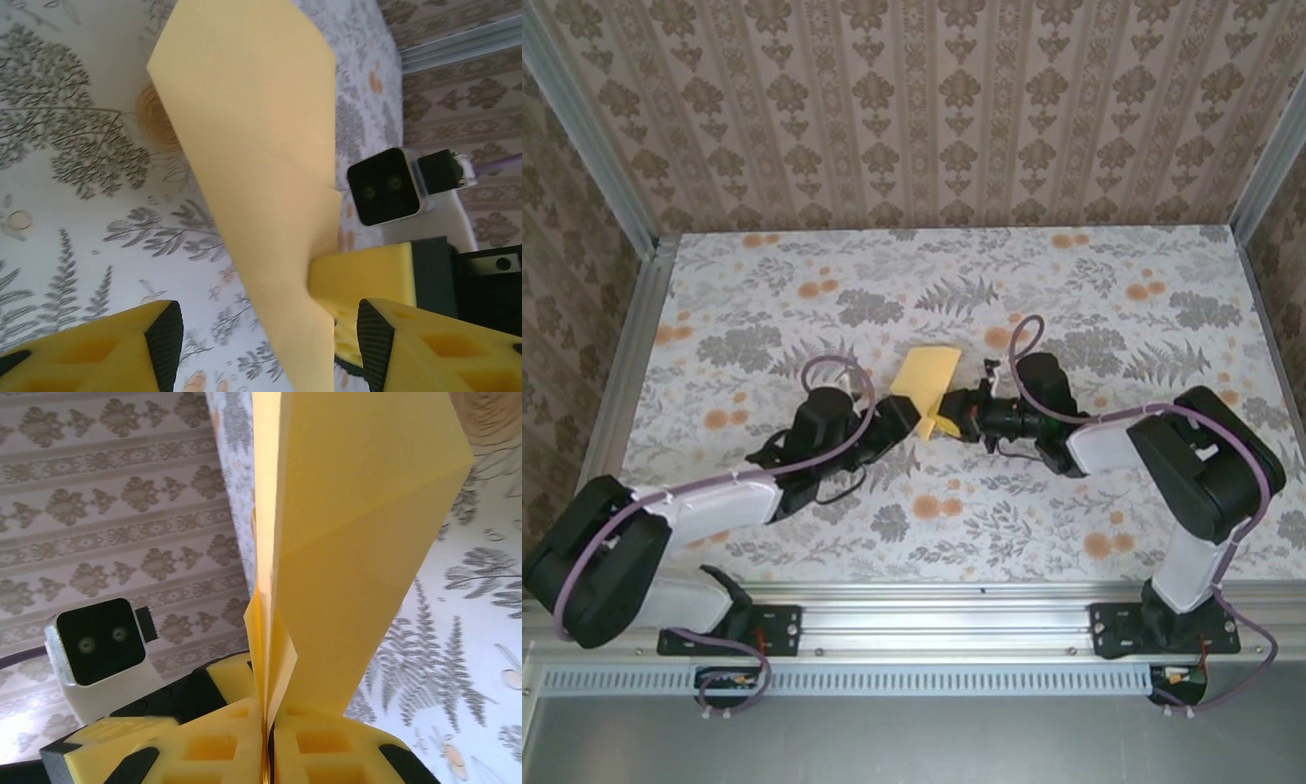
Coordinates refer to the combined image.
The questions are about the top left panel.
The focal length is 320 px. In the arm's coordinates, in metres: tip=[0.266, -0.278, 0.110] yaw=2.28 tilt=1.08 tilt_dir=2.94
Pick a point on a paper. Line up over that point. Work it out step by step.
Paper: pixel (261, 164)
Spot straight below the gripper: (98, 286)
Gap right in the image ≈ 0.012 m
Gap up in the image ≈ 0.048 m
Image right, in the arm's axes = (cos(yaw), sin(yaw)) = (cos(2.28), sin(2.28)) = (-0.651, 0.759)
Image up, in the arm's axes = (-sin(yaw), cos(yaw)) = (-0.759, -0.651)
Move = gap right × image right + gap up × image up = 0.012 × (-0.651, 0.759) + 0.048 × (-0.759, -0.651) = (-0.044, -0.022) m
New position = tip + move = (0.266, -0.278) + (-0.044, -0.022) = (0.222, -0.300) m
Length of the move = √((-0.044)² + (-0.022)²) = 0.049 m
Lined up before moving (within 0.02 m)? 0.049 ≥ 0.02, so no
